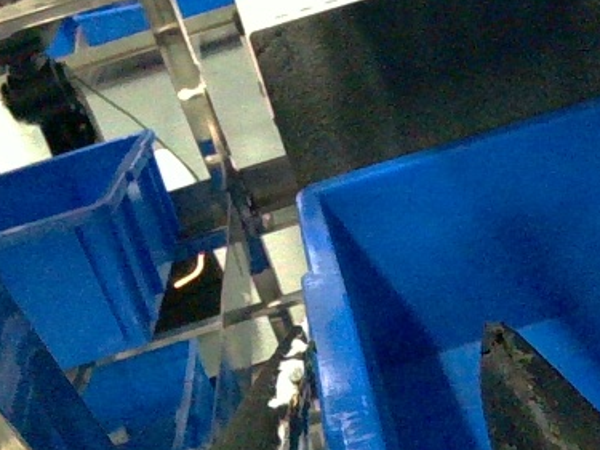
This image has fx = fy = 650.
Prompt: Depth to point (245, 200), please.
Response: 99.9 cm

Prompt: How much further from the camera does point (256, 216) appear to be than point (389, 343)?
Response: 51.2 cm

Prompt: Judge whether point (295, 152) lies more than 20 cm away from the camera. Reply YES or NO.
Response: YES

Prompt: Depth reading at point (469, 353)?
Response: 50.0 cm

